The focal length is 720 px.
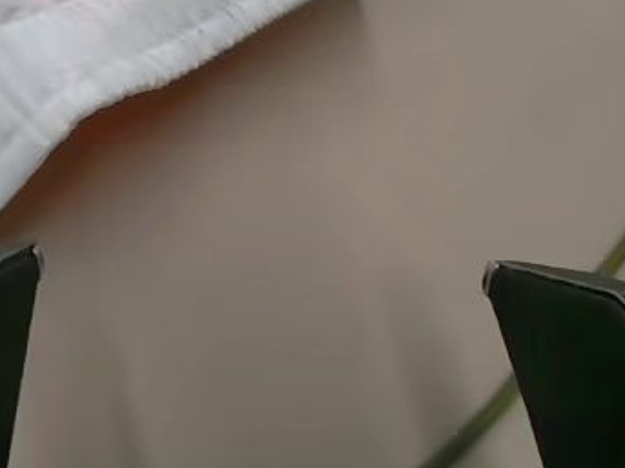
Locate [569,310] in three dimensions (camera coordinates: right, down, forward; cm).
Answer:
(2.9, 0.9, 8.7)

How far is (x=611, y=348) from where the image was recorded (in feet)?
0.259

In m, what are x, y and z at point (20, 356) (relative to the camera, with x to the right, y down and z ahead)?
(-0.037, 0.015, 0.088)

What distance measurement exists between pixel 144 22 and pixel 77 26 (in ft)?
0.049

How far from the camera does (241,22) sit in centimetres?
16.8

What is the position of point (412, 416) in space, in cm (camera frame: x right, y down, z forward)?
(2.3, 4.3, 17.4)

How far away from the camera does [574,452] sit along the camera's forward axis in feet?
0.280

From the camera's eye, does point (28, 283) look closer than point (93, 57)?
Yes

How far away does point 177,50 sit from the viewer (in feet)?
0.524

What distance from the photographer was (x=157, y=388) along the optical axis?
15.8 cm

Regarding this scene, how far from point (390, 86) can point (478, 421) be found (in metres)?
0.090

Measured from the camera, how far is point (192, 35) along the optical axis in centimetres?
16.2

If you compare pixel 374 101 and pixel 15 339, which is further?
pixel 374 101

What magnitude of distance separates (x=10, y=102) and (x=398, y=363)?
0.107 m

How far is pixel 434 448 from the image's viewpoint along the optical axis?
0.569 ft

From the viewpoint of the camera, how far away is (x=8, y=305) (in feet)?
0.266

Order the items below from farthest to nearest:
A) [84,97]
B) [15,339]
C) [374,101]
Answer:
[374,101]
[84,97]
[15,339]

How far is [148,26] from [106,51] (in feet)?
0.038

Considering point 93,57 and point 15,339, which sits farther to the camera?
point 93,57

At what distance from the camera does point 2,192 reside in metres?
0.142

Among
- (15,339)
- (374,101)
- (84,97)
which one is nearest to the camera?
(15,339)

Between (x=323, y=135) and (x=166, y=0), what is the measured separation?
54 millimetres
